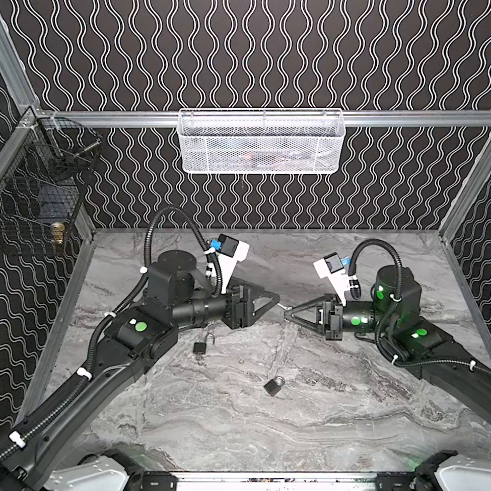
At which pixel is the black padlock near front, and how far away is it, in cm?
(198, 348), 95.9 cm
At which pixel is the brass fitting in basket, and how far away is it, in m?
(57, 227), 0.825 m
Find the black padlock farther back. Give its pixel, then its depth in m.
(273, 387), 0.897 m
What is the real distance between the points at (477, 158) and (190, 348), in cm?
94.5
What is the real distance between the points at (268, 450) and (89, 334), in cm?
54.5
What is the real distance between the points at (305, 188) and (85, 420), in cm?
89.0
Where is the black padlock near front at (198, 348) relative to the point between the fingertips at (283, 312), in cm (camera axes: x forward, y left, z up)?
26.3, 19.1, -12.0
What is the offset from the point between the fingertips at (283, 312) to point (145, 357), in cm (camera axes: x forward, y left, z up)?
-18.3, 20.6, -4.2
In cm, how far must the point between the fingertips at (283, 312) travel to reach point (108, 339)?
31.5
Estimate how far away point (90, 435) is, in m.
0.836
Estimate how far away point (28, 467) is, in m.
0.399
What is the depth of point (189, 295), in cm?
56.9
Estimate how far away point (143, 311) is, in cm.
57.2
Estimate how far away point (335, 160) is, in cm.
92.1
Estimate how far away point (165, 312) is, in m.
0.543
